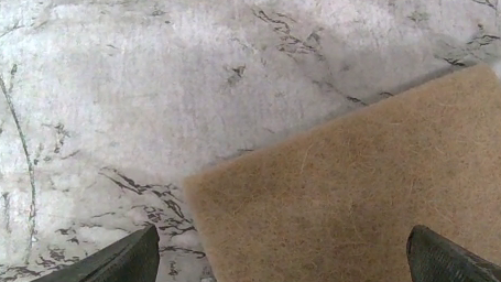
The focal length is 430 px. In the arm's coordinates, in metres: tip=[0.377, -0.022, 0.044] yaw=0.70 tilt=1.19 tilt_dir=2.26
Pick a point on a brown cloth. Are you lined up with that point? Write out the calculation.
Brown cloth: pixel (305, 219)
Spot straight below the gripper: (273, 253)
Offset right in the picture ≈ 0.013 m
Offset up in the picture ≈ 0.014 m
Picture right, in the arm's axes = (cos(yaw), sin(yaw)) = (cos(0.70), sin(0.70)) = (0.765, 0.644)
Picture up, in the arm's axes = (-sin(yaw), cos(yaw)) = (-0.644, 0.765)
Move = offset right · picture right + offset up · picture up = 0.013 · (0.765, 0.644) + 0.014 · (-0.644, 0.765) = (0.001, 0.019) m
Goal = tip + move = (0.377, -0.022) + (0.001, 0.019) = (0.378, -0.003) m
Length of the move = √(0.001² + 0.019²) = 0.019 m
Lined up (within 0.02 m)? 0.019 < 0.02, so yes
